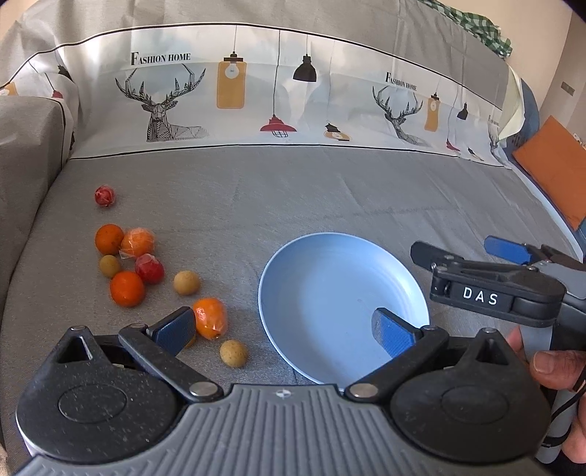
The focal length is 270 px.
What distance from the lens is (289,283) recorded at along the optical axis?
1.001 feet

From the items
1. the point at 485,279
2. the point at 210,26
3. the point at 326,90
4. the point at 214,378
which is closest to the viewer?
the point at 485,279

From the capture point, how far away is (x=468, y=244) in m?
0.435

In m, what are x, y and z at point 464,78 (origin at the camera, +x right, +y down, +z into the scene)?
(0.608, -0.568, 0.651)

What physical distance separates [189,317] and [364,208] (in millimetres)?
368

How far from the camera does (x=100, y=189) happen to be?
0.314m

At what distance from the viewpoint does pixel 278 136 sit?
1.753ft

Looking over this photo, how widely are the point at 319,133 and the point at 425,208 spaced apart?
0.922 ft

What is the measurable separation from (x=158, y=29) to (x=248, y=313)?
0.553 meters

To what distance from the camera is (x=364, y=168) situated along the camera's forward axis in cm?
51.7

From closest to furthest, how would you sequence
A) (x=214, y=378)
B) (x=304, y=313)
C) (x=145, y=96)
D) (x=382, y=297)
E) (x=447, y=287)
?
(x=447, y=287), (x=214, y=378), (x=304, y=313), (x=382, y=297), (x=145, y=96)

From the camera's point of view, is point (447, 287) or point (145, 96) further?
point (145, 96)

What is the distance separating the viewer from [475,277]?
0.464 feet

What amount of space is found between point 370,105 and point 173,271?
2.060 feet

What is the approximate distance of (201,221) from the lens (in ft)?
1.155

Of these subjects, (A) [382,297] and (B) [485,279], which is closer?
(B) [485,279]

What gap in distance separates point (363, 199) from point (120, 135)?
0.484m

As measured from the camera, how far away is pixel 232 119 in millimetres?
530

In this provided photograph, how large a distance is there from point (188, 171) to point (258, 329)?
0.284m

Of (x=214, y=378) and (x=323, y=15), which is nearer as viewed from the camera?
(x=214, y=378)

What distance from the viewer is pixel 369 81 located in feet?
1.928

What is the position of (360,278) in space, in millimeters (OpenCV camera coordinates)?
(92, 42, 333)

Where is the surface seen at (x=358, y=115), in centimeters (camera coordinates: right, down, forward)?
(18.7, -33.5, 63.6)
